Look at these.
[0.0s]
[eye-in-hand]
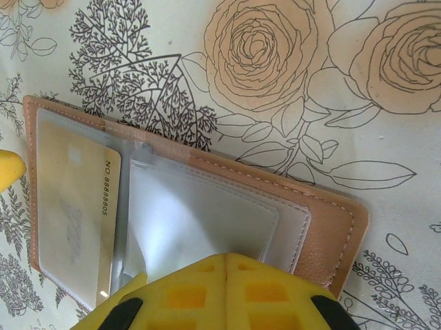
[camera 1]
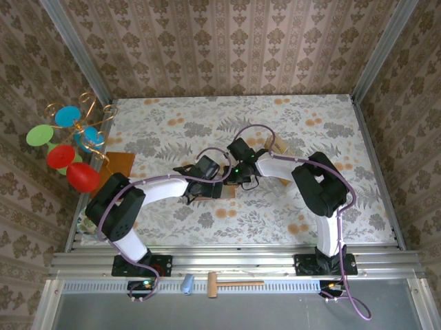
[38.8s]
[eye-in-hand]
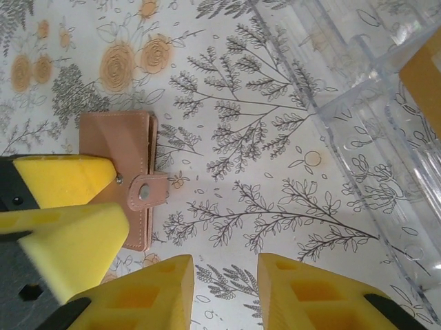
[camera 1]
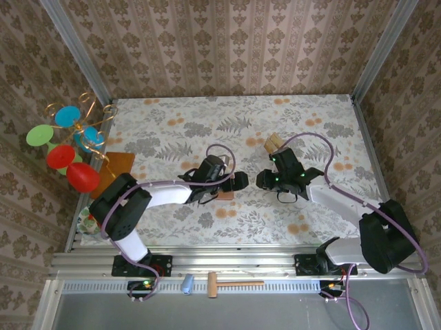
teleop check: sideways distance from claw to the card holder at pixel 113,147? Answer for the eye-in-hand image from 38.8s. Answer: 84 millimetres to the left
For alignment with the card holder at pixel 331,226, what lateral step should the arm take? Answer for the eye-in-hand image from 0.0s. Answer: 31 millimetres to the right
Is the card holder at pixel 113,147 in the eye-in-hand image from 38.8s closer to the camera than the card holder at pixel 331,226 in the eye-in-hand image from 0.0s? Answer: no
